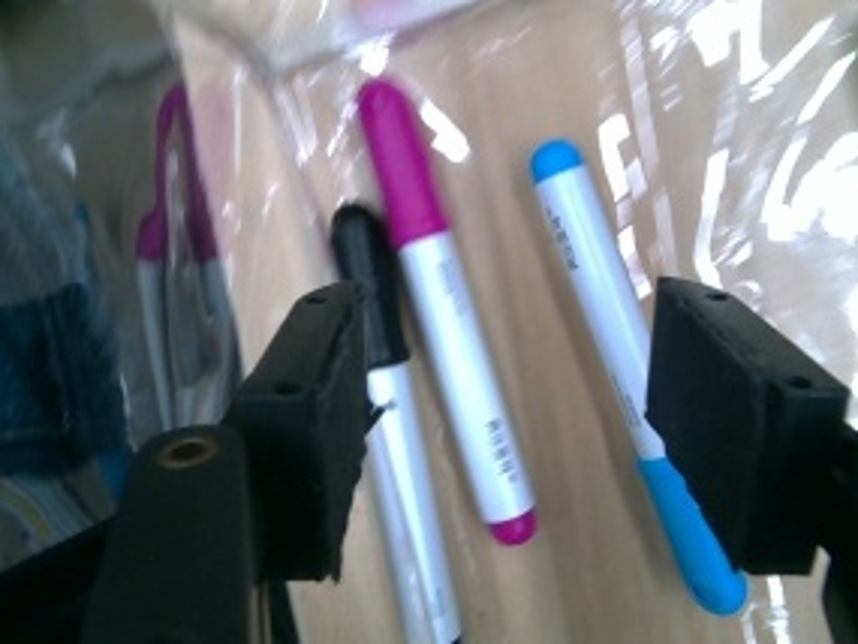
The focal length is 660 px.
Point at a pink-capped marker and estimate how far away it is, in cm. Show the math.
Pixel: (419, 239)
Edges: (375, 83), (516, 544)
Size in the image = √((516 − 375)² + (544 − 83)²) = 482 px
Actual size ≈ 13.5 cm
Distance = focal length × actual size ÷ size in the image = 660 × 13.5 ÷ 482 = 18.5 cm
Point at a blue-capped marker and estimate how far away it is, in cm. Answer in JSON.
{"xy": [564, 185], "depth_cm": 17.8}
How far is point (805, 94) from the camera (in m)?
0.183
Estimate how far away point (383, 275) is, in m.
0.183
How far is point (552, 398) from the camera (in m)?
0.193
